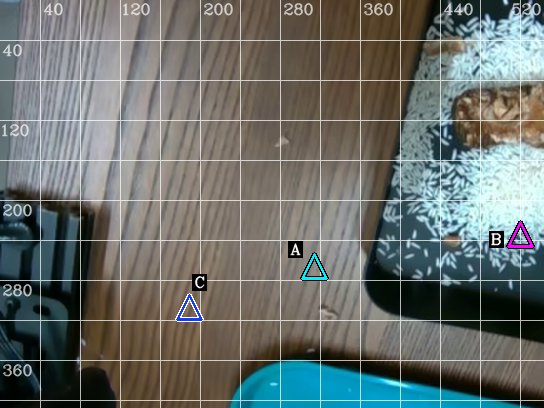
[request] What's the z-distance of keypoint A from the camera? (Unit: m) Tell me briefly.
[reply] It's about 0.308 metres away.
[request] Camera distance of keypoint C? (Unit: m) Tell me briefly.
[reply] About 0.328 metres from the camera.
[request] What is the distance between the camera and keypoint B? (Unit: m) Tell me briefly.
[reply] It's 0.278 metres away.
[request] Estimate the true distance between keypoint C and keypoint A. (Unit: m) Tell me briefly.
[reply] I'd say 0.091 metres.
